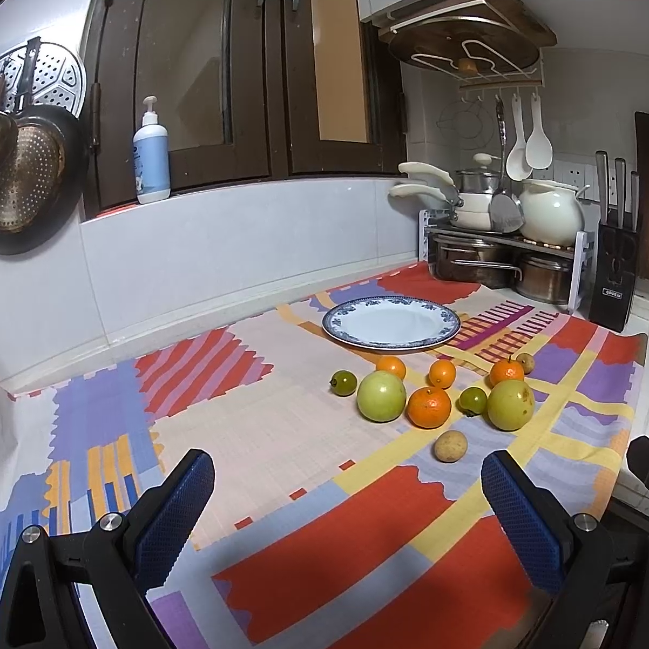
Query: Determine the physical width of the small round fruit at [379, 393].
Result: To grasp the small round fruit at [379, 393], the gripper must open about 47 mm.
Query: Which one is farther, camera-wise: the small round fruit at [379, 393] or the patterned cloth at [340, 561]?
Result: Comparing the patterned cloth at [340, 561] and the small round fruit at [379, 393], the more distant object is the small round fruit.
